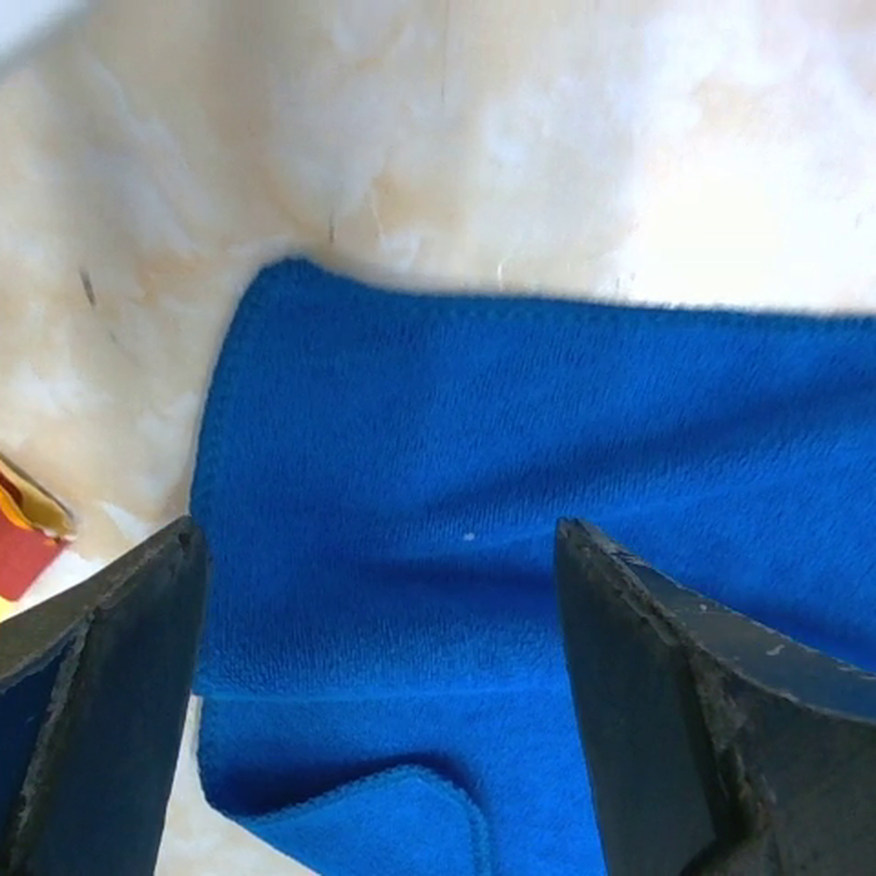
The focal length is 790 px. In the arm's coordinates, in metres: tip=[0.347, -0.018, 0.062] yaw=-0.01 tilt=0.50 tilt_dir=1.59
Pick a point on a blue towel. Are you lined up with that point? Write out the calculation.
Blue towel: at (869, 473)
Where the gripper would land: (382, 446)
Error right in the picture ≈ 0.123 m
Error up in the picture ≈ -0.008 m
Picture right, in the arm's axes = (cos(yaw), sin(yaw)) = (cos(-0.01), sin(-0.01)) = (1.000, -0.010)
Picture up, in the arm's axes = (-sin(yaw), cos(yaw)) = (0.010, 1.000)
Move = error right × picture right + error up × picture up = 0.123 × (1.000, -0.010) + (-0.008) × (0.010, 1.000) = (0.123, -0.009) m
Target = tip + move = (0.347, -0.018) + (0.123, -0.009) = (0.470, -0.027) m
Length of the move = √(0.123² + (-0.009)²) = 0.123 m
Lined up (within 0.02 m)? 0.123 ≥ 0.02, so no
